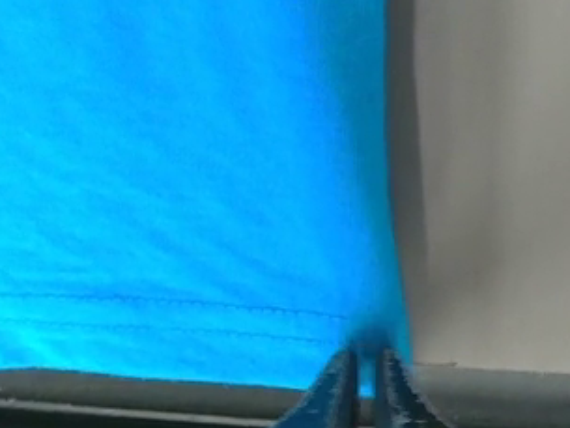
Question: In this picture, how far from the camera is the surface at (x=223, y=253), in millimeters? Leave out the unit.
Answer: 144

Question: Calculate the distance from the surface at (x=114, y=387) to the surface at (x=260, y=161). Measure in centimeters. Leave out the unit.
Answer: 9

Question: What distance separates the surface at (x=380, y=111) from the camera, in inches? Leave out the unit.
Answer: 5

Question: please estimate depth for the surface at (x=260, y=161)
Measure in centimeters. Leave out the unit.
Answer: 13

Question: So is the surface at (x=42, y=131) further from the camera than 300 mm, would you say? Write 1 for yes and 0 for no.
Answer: 0

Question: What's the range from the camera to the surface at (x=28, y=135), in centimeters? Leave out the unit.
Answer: 14

